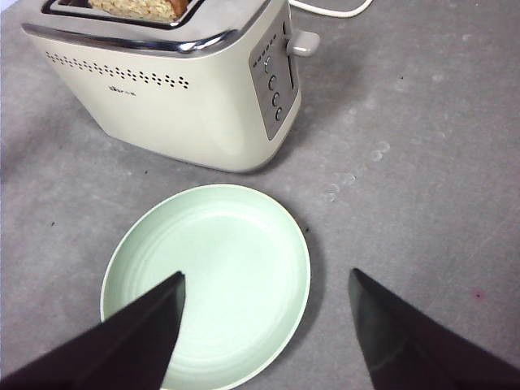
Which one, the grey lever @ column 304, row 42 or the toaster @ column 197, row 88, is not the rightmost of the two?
the toaster
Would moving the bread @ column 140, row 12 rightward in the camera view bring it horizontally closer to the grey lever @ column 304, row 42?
yes
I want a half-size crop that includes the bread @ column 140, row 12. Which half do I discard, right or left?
right
